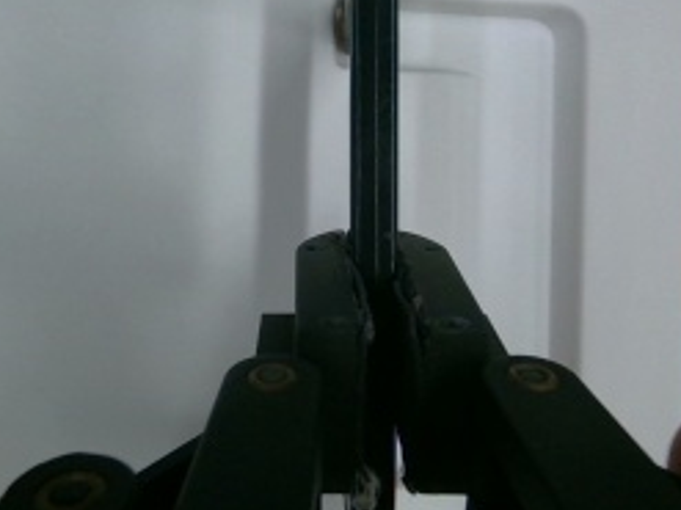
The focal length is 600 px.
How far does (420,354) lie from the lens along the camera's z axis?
78 millimetres

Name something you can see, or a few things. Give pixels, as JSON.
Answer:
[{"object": "lid", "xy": [136, 128]}, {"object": "handle", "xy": [370, 86]}]

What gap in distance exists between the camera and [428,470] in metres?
0.08

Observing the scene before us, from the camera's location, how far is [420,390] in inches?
3.07

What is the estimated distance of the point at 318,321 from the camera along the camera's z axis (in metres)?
0.08

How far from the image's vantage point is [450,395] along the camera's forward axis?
0.08 metres

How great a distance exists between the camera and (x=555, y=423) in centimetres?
6.5

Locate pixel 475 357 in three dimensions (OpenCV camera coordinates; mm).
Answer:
(17, 13, 78)

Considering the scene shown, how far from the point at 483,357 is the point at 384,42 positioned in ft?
0.16

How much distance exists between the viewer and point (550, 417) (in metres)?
0.07

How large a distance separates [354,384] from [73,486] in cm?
3.5

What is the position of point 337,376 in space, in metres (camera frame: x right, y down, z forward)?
(0.000, 0.016, 0.078)

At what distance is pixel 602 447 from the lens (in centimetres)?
6.2
